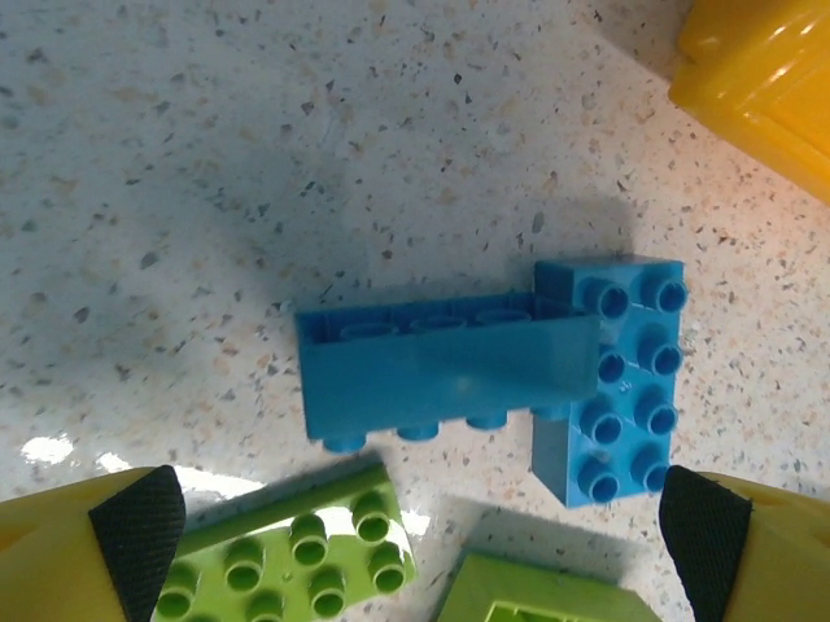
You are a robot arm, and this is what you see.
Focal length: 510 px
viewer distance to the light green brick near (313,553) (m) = 0.12
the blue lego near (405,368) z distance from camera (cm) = 10
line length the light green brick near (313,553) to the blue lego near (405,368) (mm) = 60
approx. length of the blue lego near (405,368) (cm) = 6
